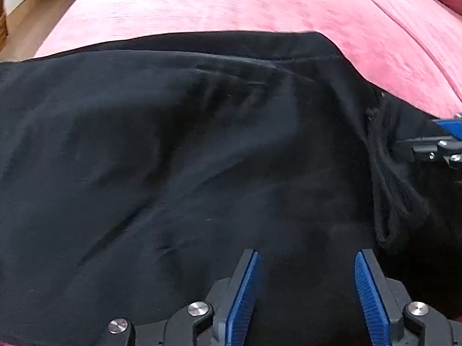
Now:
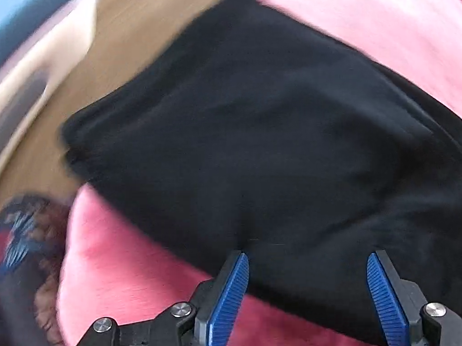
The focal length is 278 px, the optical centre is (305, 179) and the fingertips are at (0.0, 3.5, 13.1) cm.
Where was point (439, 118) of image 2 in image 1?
[230, 49]
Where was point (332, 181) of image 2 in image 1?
[82, 195]
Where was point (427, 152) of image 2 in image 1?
[208, 97]
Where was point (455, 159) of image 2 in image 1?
[264, 81]
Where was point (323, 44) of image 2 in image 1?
[70, 59]
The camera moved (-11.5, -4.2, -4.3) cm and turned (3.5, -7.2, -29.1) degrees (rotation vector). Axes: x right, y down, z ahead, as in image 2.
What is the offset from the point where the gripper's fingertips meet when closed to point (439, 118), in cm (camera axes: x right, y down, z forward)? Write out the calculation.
Same point in image 1: (230, 49)
Lens distortion: too large to triangulate
Depth by eye ≈ 26.7 cm
Right of the camera ≈ 14.2 cm
Down from the camera ≈ -6.5 cm
From the fingertips = (right, down, depth) − fingertips = (14.2, -6.5, 26.7) − (0.0, 3.5, 13.1) = (14.2, -10.0, 13.6) cm
Between the fingers? no
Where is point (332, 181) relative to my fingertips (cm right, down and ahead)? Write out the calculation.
Same point in image 1: (82, 195)
Lens distortion: too large to triangulate
Depth by eye ≈ 18.0 cm
Right of the camera = (x − centre x) × depth ÷ focal length = (332 − 305) × 18.0 ÷ 278 = 1.7 cm
Down from the camera = (y − centre y) × depth ÷ focal length = (181 − 179) × 18.0 ÷ 278 = 0.1 cm
From the fingertips = (right, down, depth) − fingertips = (1.7, 0.1, 18.0) − (0.0, 3.5, 13.1) = (1.7, -3.4, 4.9) cm
Between the fingers? no
